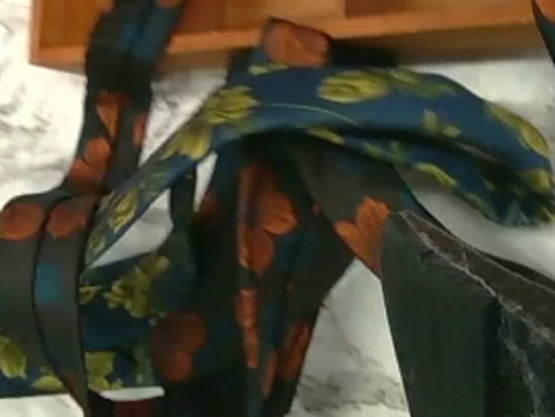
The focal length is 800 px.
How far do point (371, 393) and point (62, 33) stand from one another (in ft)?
0.76

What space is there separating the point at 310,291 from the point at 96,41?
142 mm

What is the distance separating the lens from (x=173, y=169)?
0.903ft

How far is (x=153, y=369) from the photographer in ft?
1.18

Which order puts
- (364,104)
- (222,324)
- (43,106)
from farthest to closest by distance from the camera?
(43,106) > (222,324) > (364,104)

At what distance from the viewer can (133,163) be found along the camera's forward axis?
0.39m

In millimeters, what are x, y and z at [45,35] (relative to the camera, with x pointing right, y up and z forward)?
(-118, 88, 391)

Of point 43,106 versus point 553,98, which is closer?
point 553,98

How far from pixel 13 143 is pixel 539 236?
0.30 m

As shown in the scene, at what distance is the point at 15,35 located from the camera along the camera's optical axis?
1.526ft

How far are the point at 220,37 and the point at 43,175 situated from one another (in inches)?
6.70

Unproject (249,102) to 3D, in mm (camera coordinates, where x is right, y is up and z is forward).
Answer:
(-11, 38, 285)

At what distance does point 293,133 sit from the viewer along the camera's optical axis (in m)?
0.31

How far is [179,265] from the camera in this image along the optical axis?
359mm

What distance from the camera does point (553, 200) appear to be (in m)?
0.30

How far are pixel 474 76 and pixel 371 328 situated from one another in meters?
0.12

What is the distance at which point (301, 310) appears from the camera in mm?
338

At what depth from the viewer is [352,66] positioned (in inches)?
11.72

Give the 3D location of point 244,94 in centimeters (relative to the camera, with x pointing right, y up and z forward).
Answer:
(-1.2, 4.2, 28.8)

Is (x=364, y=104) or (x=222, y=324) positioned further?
(x=222, y=324)

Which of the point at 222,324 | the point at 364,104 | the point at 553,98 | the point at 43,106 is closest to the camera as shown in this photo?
the point at 364,104

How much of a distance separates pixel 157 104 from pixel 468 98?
18.1 centimetres
